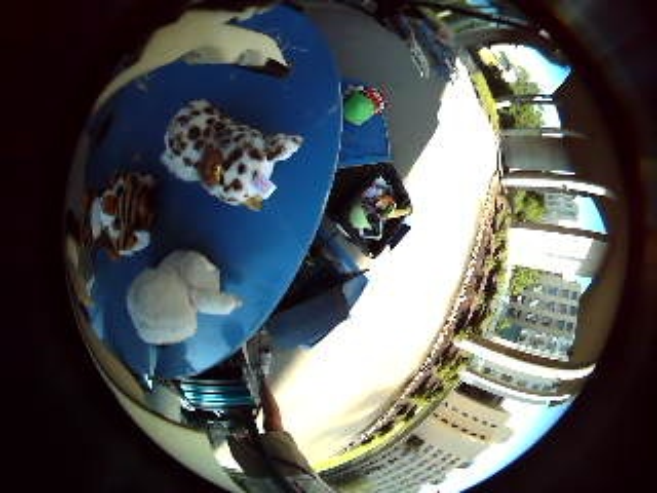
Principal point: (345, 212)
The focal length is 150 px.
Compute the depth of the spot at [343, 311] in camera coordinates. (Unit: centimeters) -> 63.7 cm
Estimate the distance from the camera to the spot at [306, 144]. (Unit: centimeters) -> 23.0 cm
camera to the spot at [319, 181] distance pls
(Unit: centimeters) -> 25.1 cm
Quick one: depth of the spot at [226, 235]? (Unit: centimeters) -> 18.3 cm
